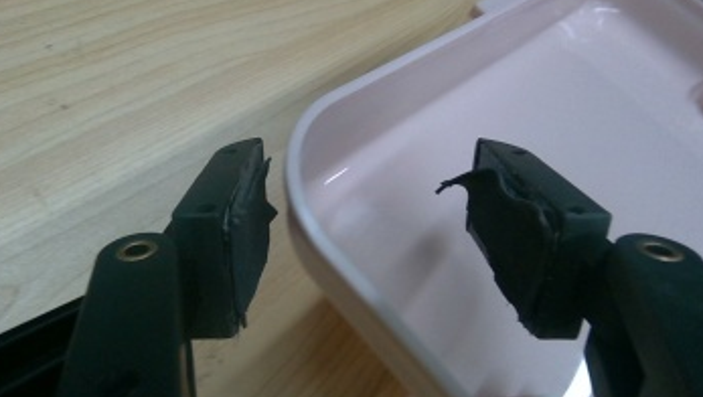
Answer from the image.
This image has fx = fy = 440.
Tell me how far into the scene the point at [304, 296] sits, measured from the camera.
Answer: around 0.18 m
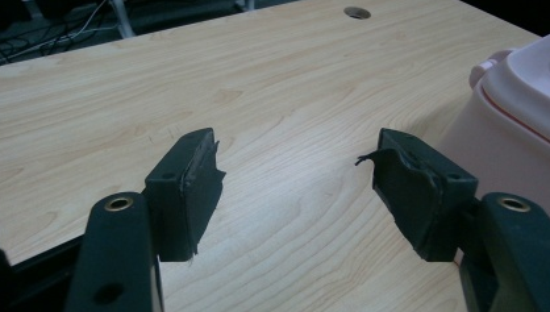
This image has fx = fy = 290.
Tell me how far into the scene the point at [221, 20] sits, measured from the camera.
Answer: around 0.46 m
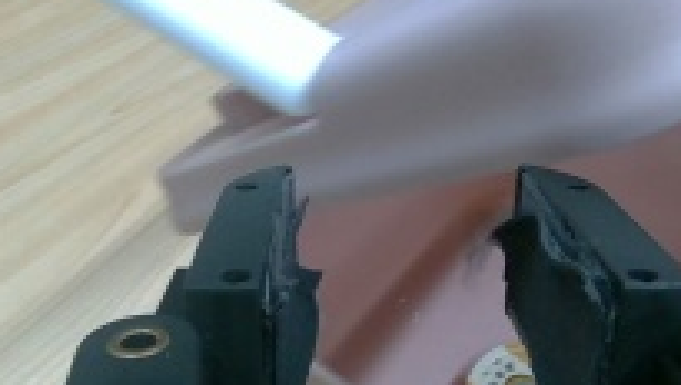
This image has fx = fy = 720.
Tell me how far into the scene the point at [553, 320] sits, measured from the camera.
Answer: around 0.09 m
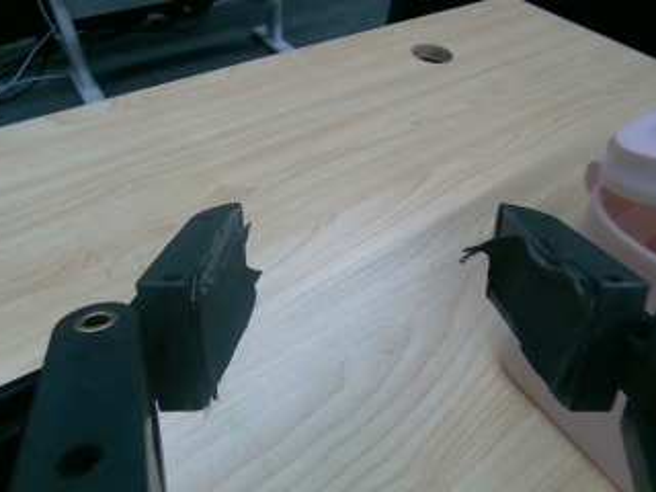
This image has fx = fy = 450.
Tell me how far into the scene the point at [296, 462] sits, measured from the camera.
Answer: around 0.22 m
